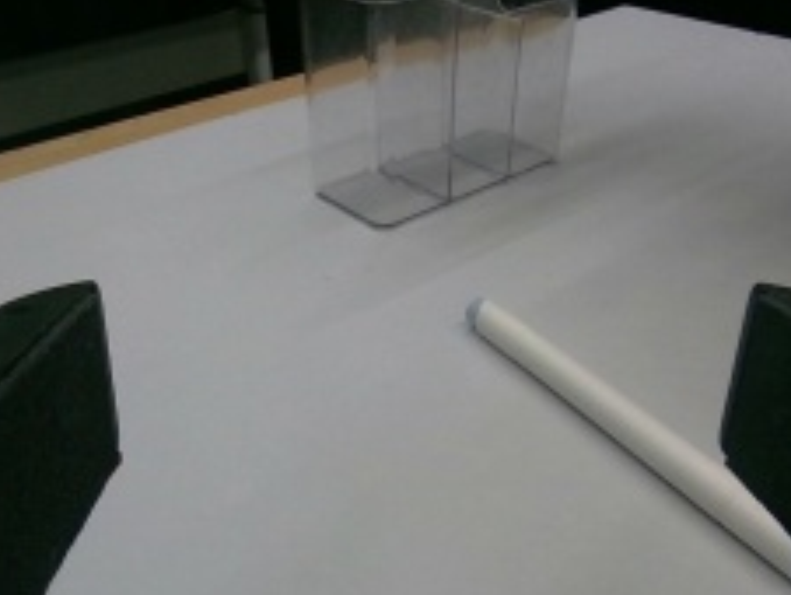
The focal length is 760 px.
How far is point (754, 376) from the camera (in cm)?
9.8
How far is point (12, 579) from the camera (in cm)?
7.6
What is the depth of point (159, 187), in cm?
41.8
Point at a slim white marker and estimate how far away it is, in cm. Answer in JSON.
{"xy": [694, 474], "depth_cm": 21.8}
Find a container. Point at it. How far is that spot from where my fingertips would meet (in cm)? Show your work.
Where the fingertips would meet: at (435, 370), depth ≈ 11.2 cm
Container: at (435, 36), depth ≈ 32.7 cm
Forward = object depth - fingertip depth = 32.7 - 11.2 = 21.5 cm
Right of the fingertips ≈ 1.9 cm
Down from the fingertips ≈ -14.0 cm
Total distance = √(forward² + right² + down²) = √(21.5² + 1.9² + (-14.0)²) = 25.7 cm
